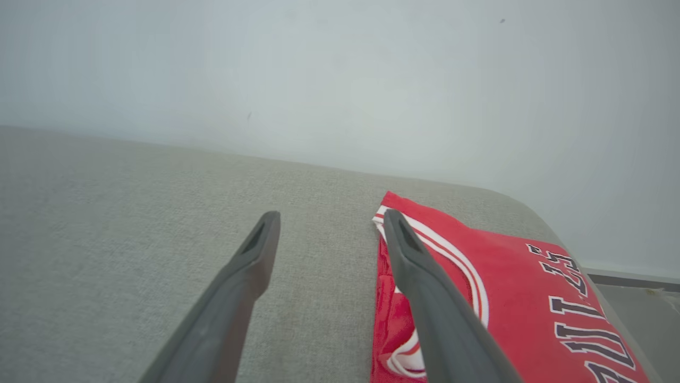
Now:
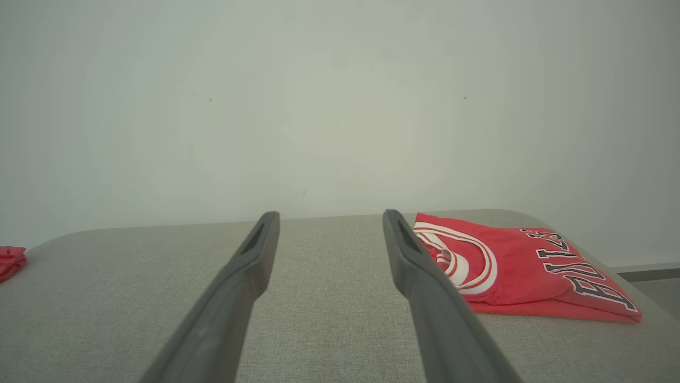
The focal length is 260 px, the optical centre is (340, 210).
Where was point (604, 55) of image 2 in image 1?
out of view
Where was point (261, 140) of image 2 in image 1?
[185, 31]
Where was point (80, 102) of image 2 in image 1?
out of view
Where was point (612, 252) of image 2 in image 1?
[592, 255]
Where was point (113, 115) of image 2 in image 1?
out of view
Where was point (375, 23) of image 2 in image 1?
out of view
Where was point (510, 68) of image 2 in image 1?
out of view
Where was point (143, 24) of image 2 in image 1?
out of view
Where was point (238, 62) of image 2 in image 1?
out of view
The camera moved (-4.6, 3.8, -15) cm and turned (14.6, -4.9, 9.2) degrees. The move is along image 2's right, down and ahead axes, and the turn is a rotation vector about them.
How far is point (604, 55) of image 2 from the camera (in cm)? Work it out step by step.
Match in image 1: out of view, so can't triangulate
Estimated depth: about 50.4 cm
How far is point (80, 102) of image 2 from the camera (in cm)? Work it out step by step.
Match in image 1: out of view, so can't triangulate
Estimated depth: about 59.7 cm
